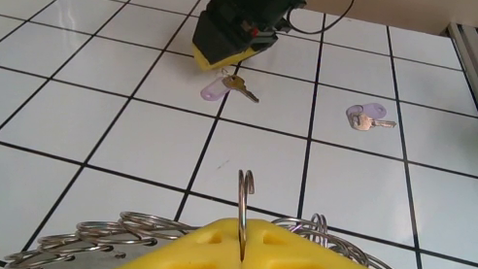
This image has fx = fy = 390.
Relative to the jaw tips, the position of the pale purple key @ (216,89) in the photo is higher.
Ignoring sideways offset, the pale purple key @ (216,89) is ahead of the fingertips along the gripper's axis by 34.0 centimetres.
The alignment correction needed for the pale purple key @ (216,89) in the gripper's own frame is 2.8 centimetres to the left and 11.8 centimetres down.
